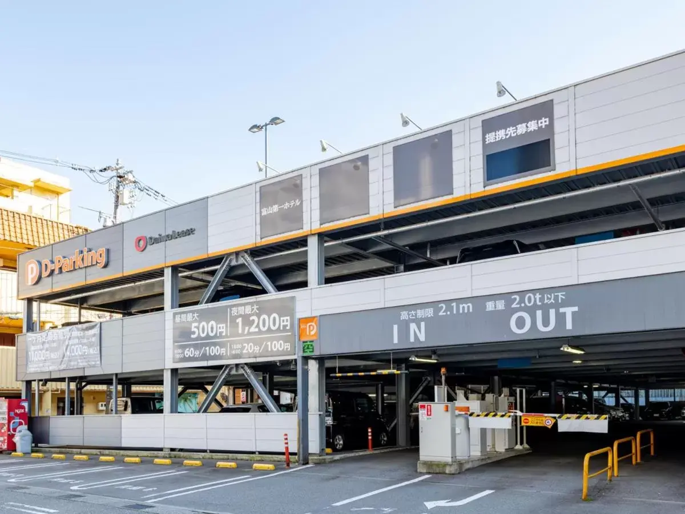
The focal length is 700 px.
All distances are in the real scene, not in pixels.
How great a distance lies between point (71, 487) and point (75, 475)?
2.46m

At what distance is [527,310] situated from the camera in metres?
14.2

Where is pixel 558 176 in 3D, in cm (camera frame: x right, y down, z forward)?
(441, -165, 1426)

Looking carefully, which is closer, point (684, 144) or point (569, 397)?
point (684, 144)

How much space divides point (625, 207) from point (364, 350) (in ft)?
24.3

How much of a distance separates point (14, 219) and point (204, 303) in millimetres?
17256

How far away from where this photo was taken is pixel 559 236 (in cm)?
1911

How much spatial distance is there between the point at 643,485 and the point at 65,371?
20.6 m

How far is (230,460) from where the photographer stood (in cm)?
1916

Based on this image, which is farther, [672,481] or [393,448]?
[393,448]

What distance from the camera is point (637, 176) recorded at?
14812 mm

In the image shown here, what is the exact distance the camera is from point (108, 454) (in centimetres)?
2316

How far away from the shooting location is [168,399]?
71.8 ft

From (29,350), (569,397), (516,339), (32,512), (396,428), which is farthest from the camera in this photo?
(569,397)

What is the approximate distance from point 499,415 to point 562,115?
22.0 feet

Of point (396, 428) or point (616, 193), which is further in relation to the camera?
point (396, 428)

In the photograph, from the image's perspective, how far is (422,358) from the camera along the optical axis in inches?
723

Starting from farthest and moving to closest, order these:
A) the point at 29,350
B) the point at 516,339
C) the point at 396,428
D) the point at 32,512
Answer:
the point at 29,350, the point at 396,428, the point at 516,339, the point at 32,512

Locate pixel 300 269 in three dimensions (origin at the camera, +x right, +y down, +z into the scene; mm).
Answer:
(-1471, 450, 24516)

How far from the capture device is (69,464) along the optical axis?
20.8 m

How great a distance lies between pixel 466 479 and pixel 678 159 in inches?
306

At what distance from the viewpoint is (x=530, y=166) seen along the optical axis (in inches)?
580

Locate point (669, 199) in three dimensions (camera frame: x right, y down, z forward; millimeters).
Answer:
(7747, -1360, 16578)
